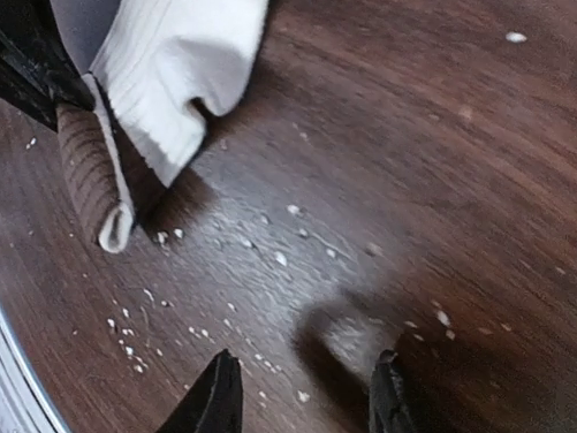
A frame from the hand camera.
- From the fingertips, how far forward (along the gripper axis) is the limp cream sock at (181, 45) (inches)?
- Around 2.8in
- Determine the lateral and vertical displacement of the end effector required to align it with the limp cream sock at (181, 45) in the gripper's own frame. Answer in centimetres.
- Left by 4.3cm, up by 7.2cm
